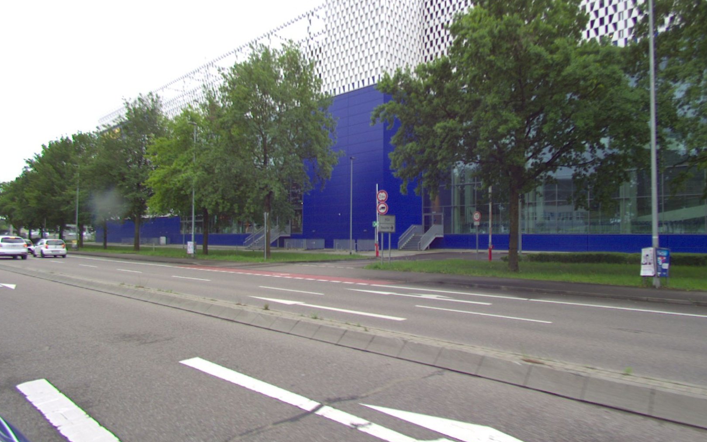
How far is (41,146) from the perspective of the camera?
2492 inches

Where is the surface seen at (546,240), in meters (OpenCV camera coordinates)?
(17.77, 1.80, 39.79)

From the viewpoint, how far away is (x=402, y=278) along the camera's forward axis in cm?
1802

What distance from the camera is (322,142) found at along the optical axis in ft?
110

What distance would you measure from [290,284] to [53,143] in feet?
220

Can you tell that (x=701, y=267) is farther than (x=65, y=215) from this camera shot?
No

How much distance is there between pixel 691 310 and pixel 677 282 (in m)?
4.51

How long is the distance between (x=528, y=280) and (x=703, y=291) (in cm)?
507

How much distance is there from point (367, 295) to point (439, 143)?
8.94 meters

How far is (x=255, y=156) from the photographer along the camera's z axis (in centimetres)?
3684

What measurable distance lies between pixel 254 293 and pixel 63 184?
59.1 m

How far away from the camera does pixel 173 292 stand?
11.8 meters

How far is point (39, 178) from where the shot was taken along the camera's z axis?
63.7 metres

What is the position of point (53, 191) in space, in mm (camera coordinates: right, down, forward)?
(-41699, -4013, 61274)

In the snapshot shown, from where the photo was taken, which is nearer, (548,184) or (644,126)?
(644,126)

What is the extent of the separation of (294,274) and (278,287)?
7.30m

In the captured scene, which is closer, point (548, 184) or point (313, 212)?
point (548, 184)

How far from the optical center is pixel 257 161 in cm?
3529

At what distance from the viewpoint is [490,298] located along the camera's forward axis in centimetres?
1165

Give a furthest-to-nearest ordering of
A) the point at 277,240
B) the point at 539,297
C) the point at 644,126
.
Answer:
1. the point at 277,240
2. the point at 644,126
3. the point at 539,297

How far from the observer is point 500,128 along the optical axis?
15.5 meters

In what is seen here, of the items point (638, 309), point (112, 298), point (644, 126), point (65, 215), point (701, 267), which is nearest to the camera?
point (638, 309)

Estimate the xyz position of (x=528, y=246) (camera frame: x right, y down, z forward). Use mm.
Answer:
(16546, 2377, 40960)
